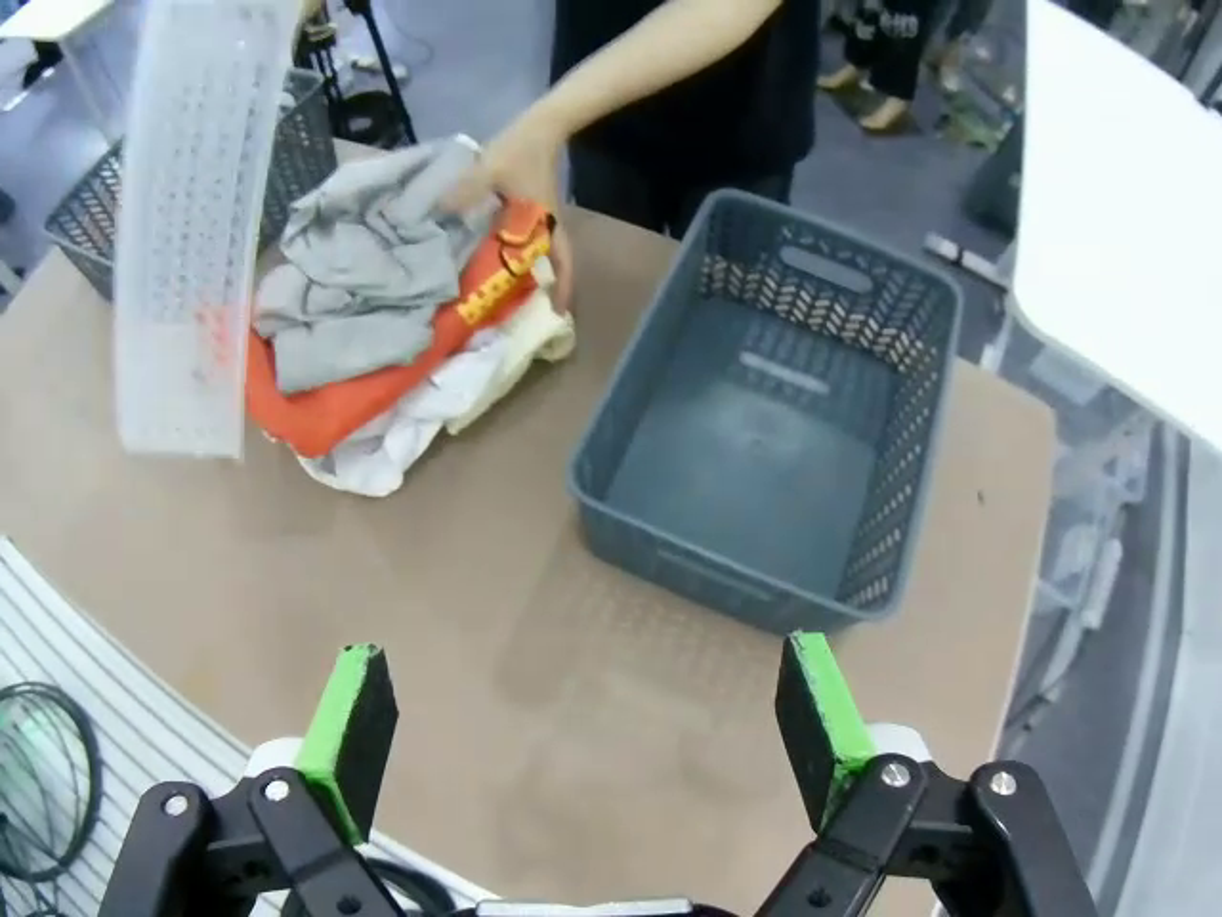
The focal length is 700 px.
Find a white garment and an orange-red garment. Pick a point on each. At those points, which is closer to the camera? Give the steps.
White garment: pixel (367, 467), depth ≈ 52.9 cm
Orange-red garment: pixel (319, 419), depth ≈ 47.2 cm
Depths: 47.2 < 52.9
Closer: orange-red garment
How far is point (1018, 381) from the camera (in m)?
1.639
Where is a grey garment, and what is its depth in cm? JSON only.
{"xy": [371, 249], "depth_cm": 48.3}
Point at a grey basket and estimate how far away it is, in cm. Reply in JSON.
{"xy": [753, 459], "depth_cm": 56.8}
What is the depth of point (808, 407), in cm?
59.0
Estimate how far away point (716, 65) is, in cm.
67.3
